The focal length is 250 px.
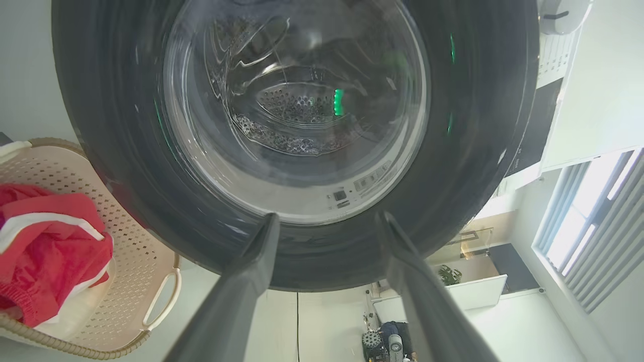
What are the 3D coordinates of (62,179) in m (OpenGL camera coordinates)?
(-0.362, -0.001, -0.329)

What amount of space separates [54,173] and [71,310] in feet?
0.705

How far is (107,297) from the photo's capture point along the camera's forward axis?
391mm

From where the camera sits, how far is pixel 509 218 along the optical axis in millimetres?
2913

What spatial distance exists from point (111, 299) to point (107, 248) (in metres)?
0.085

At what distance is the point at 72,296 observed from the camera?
34.6 centimetres

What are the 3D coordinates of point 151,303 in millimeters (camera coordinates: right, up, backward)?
(-261, -192, -371)

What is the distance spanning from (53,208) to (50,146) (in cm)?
8.2

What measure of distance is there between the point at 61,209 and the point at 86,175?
54mm

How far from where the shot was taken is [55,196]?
0.321 meters

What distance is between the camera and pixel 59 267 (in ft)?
1.034

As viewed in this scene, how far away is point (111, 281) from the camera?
1.341 ft

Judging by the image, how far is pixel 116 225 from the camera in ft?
1.306

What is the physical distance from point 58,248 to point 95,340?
0.142 meters

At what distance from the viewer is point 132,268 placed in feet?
1.361

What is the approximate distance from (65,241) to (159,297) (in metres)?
0.155

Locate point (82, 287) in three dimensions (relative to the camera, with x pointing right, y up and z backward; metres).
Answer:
(-0.364, -0.165, -0.359)

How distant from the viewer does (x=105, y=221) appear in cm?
38.8
